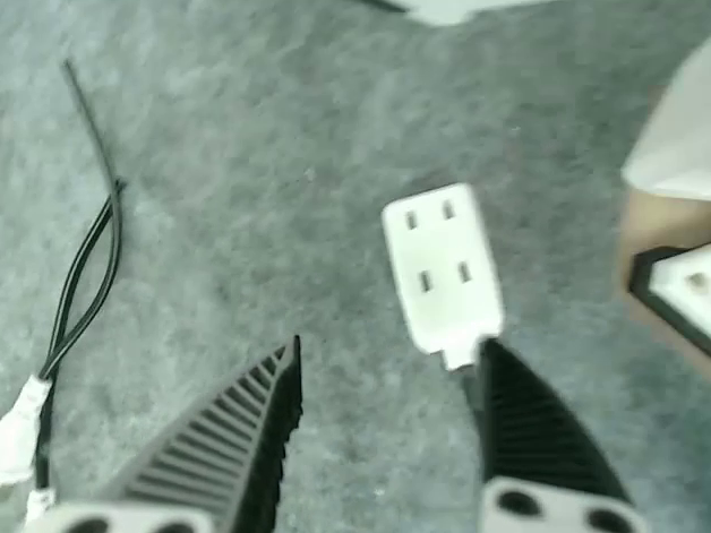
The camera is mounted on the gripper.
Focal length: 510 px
How far is the socket block at [439, 267] from where the picture was taken?
Answer: 16.0 centimeters.
Has point [26, 148] got more than 30 centimeters of space between it and the camera? True or false?
Answer: False.
Between point [137, 351] and point [178, 486], which is further from where the shot was taken?
Answer: Point [137, 351].
how far away is point [71, 233] from the camera in this shot
Answer: 17.2 centimeters.
I'd like the distance from the camera to point [588, 215].
Answer: 15.6 centimeters.
